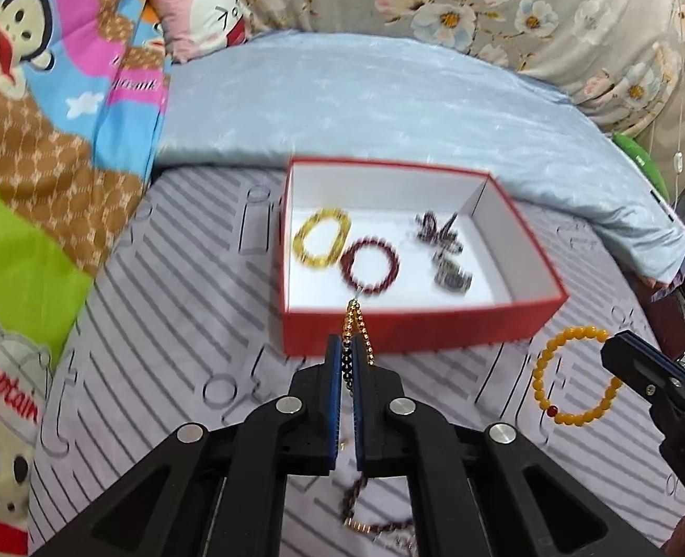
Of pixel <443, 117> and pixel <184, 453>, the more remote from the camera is pixel <443, 117>.
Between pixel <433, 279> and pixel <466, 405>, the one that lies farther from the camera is pixel <433, 279>.
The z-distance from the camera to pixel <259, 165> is 376 mm.
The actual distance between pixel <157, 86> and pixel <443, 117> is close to 501 mm.
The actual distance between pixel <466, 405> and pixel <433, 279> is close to 126 mm.
